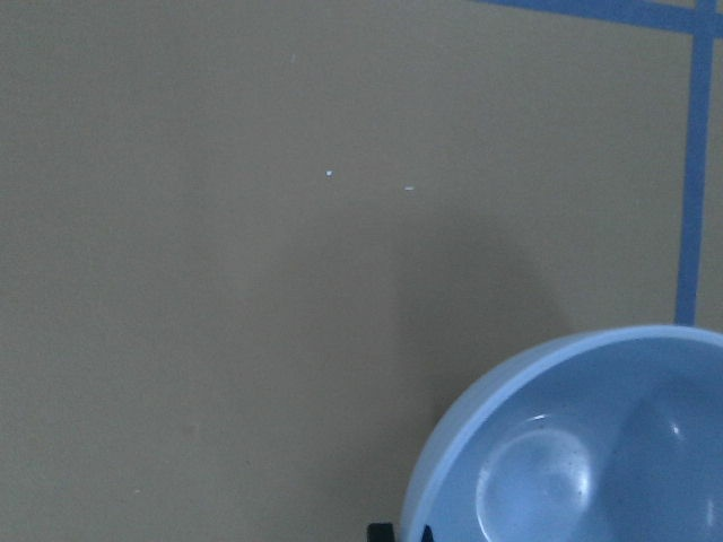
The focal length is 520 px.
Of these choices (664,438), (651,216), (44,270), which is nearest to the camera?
(44,270)

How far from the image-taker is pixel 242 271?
0.584 ft

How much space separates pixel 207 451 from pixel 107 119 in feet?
0.38

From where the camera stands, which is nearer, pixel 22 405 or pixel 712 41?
pixel 22 405

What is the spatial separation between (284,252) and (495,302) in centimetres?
8.2

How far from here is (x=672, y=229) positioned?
8.45 inches

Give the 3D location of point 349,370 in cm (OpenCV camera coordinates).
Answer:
(-0.4, 3.5, 18.9)

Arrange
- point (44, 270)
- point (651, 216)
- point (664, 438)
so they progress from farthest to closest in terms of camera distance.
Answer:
point (651, 216), point (664, 438), point (44, 270)

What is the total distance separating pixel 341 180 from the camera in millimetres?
184

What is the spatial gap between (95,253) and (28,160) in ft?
0.11

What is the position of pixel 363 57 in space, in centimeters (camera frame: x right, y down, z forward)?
(0.1, -7.5, 18.2)

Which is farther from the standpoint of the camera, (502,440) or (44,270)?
(502,440)

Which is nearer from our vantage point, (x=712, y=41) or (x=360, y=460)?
(x=360, y=460)

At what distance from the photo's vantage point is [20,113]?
161mm

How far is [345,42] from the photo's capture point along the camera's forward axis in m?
0.18

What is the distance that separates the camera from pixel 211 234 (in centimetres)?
17.5

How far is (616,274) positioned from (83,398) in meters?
0.20

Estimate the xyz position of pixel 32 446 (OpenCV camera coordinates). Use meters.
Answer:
(-0.106, 0.056, 0.168)

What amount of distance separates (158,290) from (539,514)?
0.16 meters

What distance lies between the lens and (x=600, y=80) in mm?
203

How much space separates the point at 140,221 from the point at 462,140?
0.379 feet

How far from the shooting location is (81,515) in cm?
17.3

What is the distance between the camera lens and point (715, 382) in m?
0.17
